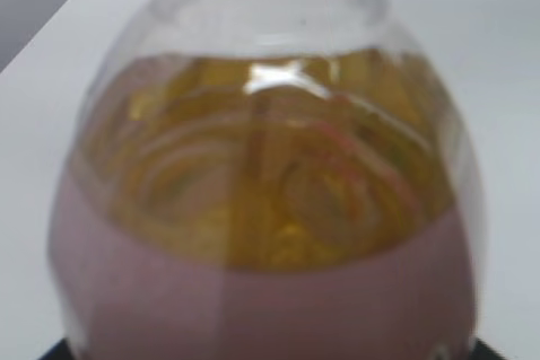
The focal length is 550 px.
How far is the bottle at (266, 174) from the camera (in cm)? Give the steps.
Real span: about 25.5 cm
Endpoints: (63, 174), (477, 174)
Span in pixels = 477 - 63 = 414 px
Depth = focal length * real span / span in pixels = 550 * 25.5 / 414 = 33.9 cm
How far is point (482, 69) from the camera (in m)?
0.322
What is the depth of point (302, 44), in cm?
38.4
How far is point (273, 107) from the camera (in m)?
0.348
